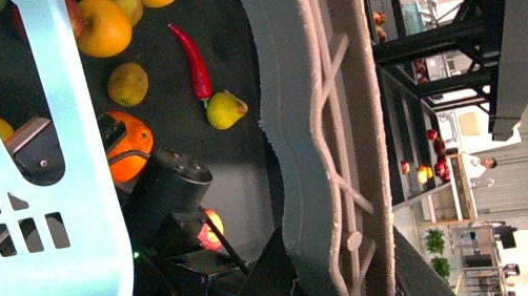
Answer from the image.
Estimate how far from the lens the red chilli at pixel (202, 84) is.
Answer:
780 millimetres.
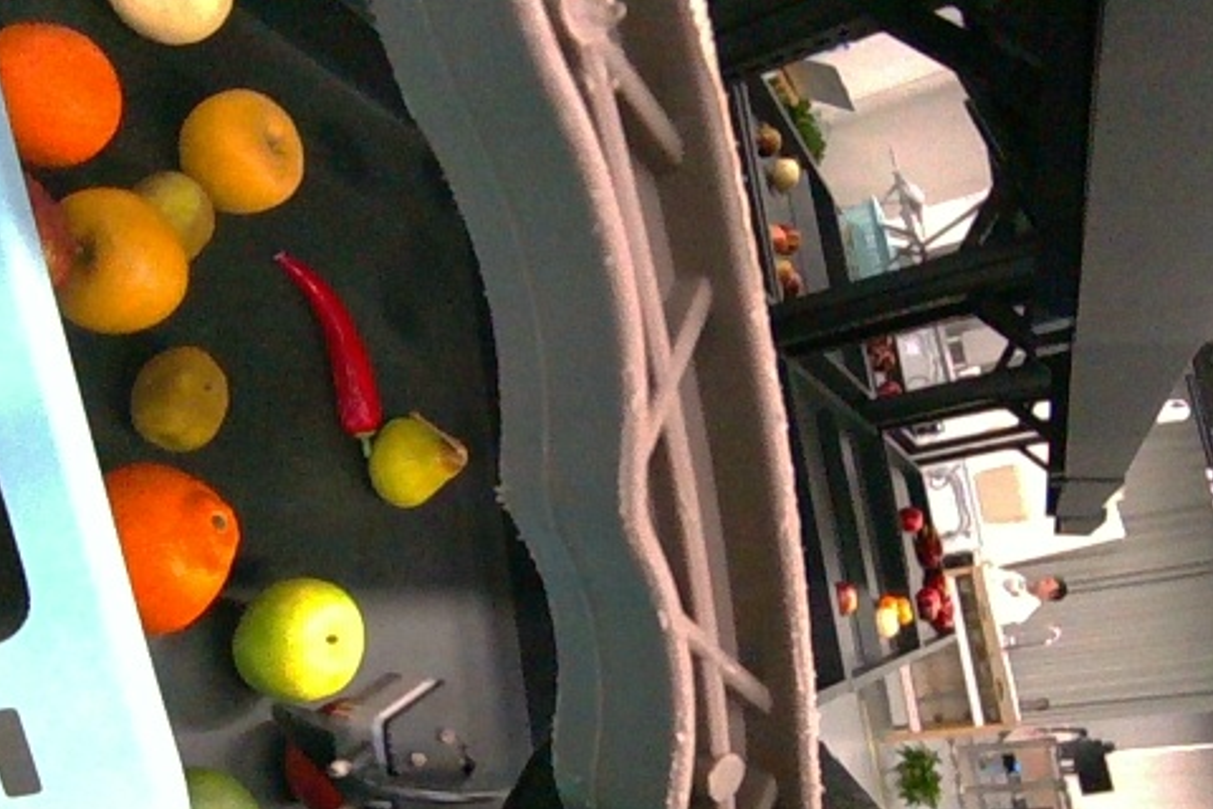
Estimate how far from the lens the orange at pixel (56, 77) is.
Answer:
539 millimetres.
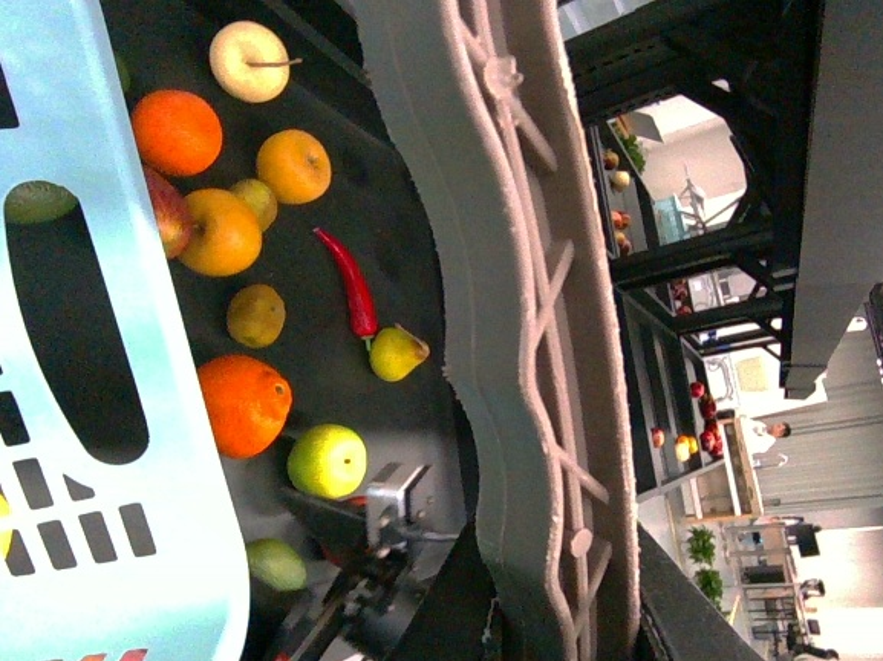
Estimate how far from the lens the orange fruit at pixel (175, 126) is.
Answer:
538 millimetres.
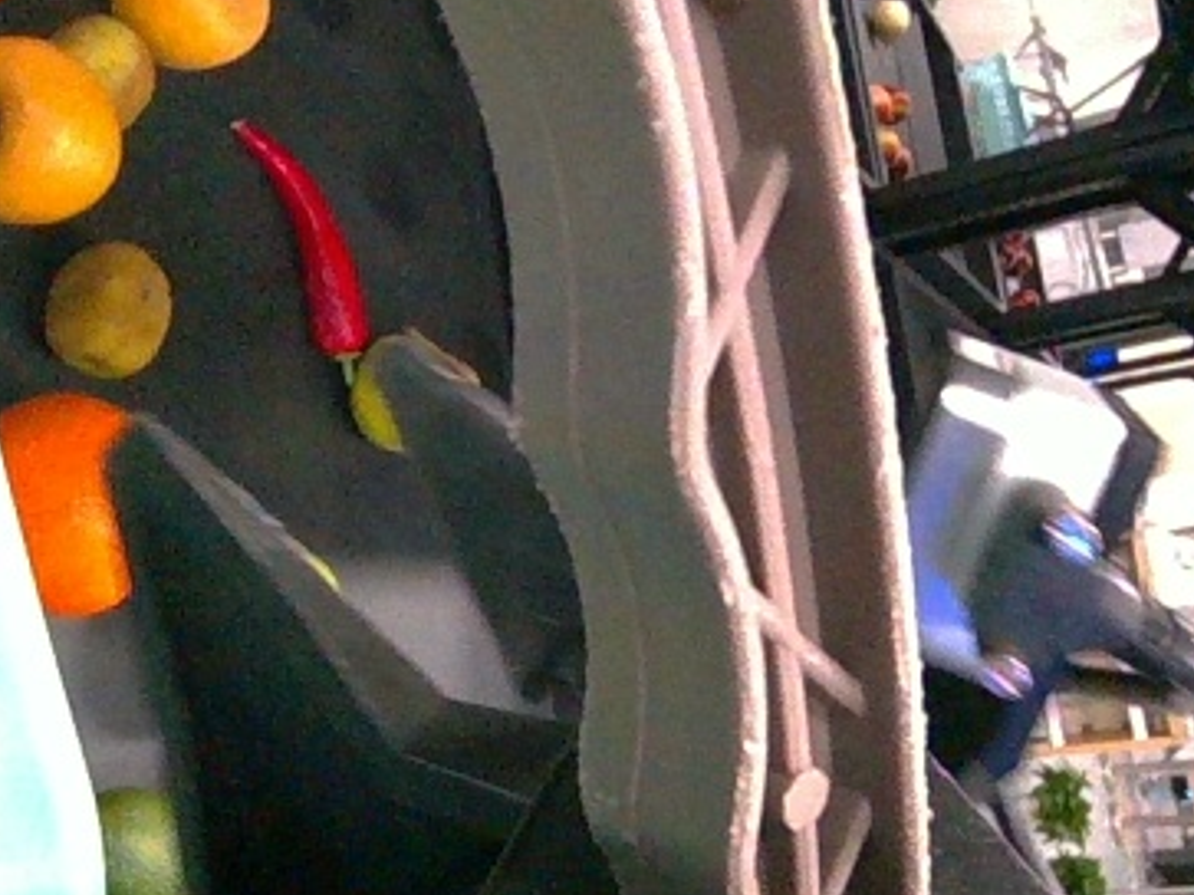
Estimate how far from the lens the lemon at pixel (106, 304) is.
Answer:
601 millimetres.
